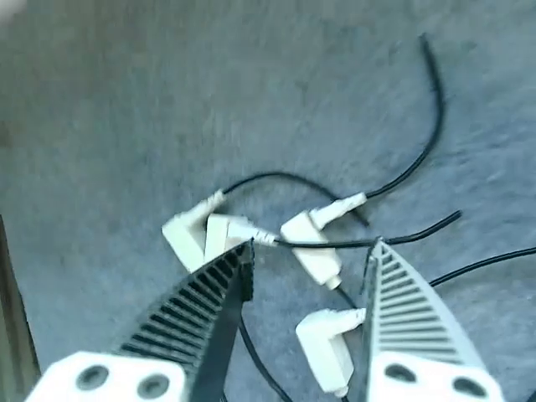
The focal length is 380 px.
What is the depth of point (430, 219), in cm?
25.3
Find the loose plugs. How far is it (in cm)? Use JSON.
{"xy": [326, 351], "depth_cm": 26.2}
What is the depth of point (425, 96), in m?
0.248
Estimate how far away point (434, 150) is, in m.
0.249
